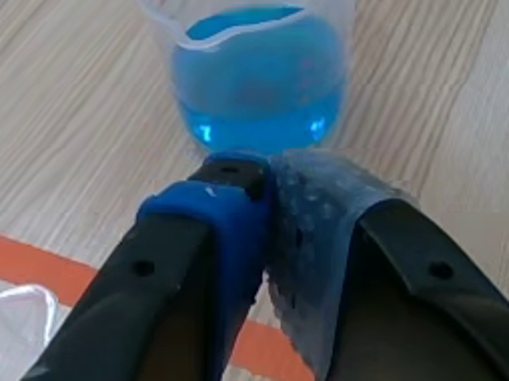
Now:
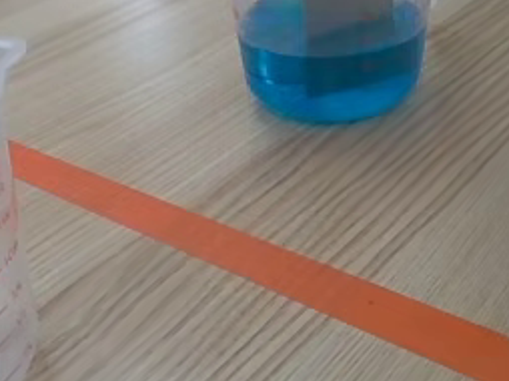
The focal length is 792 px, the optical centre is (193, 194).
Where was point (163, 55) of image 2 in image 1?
[78, 72]
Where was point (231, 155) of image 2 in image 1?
hidden
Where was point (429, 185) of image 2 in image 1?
hidden
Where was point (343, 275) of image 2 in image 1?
hidden
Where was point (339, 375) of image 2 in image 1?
out of view
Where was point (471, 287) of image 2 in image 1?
hidden
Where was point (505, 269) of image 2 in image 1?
hidden
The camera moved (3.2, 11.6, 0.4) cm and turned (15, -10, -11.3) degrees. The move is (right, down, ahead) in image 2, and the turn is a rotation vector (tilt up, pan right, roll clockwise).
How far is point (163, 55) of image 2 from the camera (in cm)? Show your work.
In image 1: (78, 72)
Lens distortion: small
With the camera's turn undone = (78, 72) rotated by (-15, 10, 11.3) degrees = (223, 274)
Disparity in y = 274 - 55 = 219 px
Pixels from centre = 274 - 194 = 80 px
Depth = (focal length * move down - pixels from centre * move ahead) / disparity = (792 * 11.6 - 80 * 0.4) / 219 = (9187.2 - 32) / 219 = 9155.2 / 219 = 41.8 cm
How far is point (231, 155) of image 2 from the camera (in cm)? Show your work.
In image 1: hidden, so can't triangulate
Estimated depth ~ 31.8 cm
